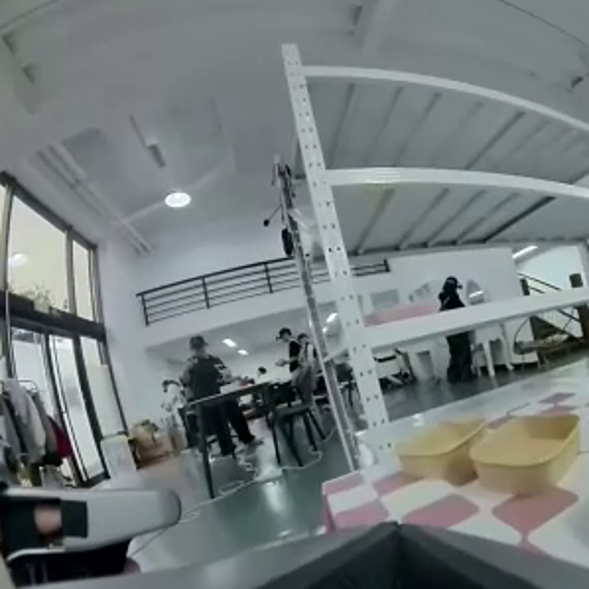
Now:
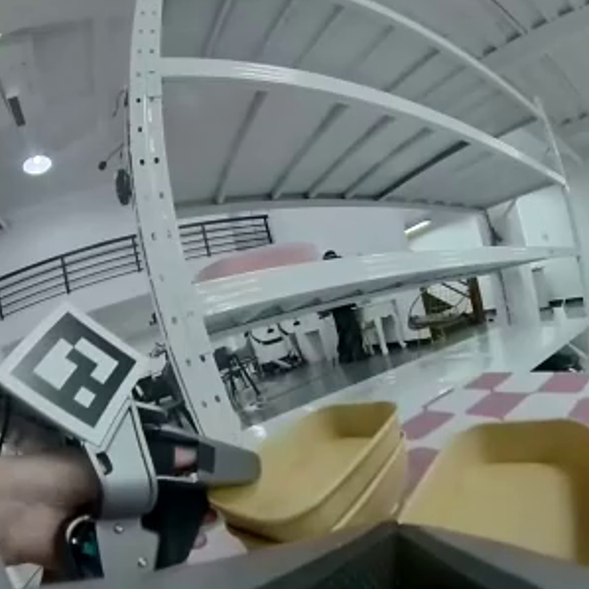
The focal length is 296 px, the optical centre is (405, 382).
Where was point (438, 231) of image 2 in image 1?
[545, 254]
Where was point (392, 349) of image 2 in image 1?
[499, 371]
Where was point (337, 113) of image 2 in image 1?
[447, 193]
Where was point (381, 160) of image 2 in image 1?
[484, 215]
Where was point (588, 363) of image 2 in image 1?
out of view
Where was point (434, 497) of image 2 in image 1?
[496, 445]
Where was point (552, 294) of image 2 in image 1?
out of view
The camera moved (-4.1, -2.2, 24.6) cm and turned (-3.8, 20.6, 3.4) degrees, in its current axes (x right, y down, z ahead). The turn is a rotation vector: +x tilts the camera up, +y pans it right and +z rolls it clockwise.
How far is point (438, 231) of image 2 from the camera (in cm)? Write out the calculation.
In image 1: (545, 254)
Lens distortion: too large to triangulate
Depth by eye ≈ 452.3 cm
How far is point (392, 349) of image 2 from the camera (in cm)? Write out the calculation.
In image 1: (499, 371)
Lens distortion: small
With the camera's turn undone = (499, 371) rotated by (3.8, -20.6, -3.4) degrees = (388, 350)
Parallax in x = 388 − 392 = -4 px, too small to triangulate
Depth by eye ≈ 407.4 cm
